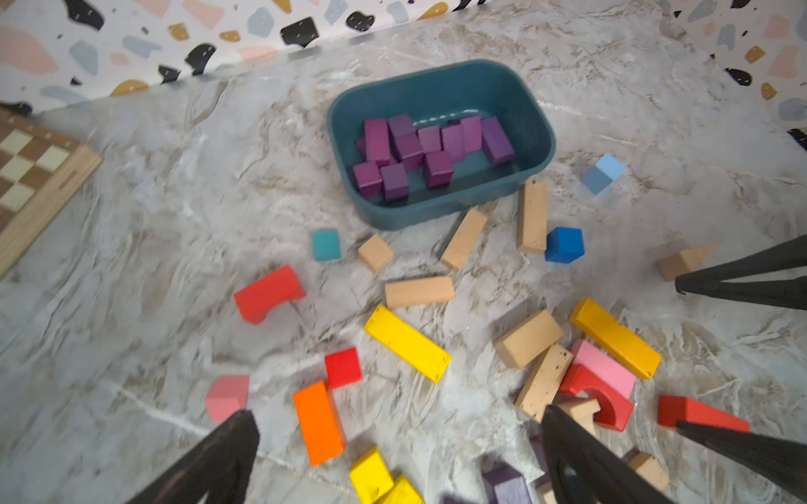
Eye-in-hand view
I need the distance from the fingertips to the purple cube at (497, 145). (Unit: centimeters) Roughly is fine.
36 cm

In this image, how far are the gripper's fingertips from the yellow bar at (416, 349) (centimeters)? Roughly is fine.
19 cm

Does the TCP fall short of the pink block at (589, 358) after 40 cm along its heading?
no

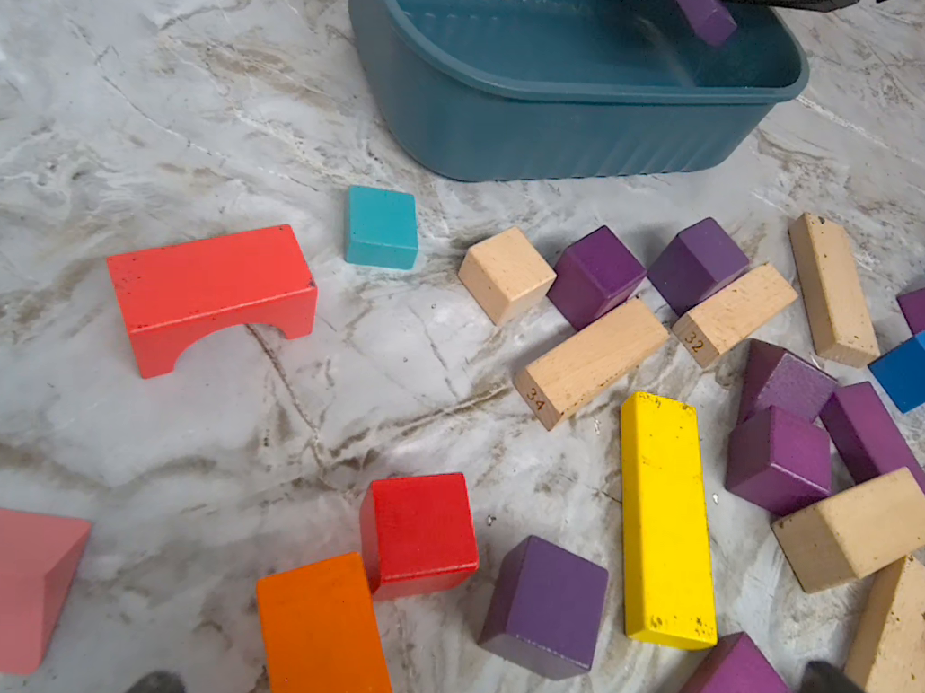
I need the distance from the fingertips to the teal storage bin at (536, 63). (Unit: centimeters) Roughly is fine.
33 cm

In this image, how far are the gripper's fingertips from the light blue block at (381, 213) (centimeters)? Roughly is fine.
19 cm

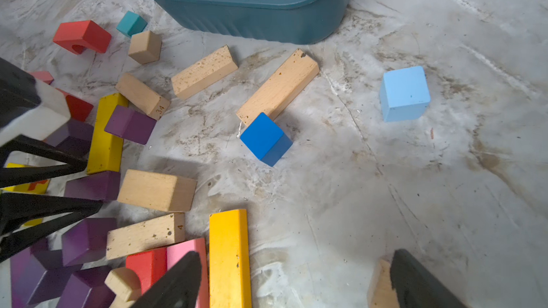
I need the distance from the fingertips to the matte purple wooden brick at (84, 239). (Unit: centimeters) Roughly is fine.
22 cm

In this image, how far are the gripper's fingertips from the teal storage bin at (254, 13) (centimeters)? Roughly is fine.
19 cm

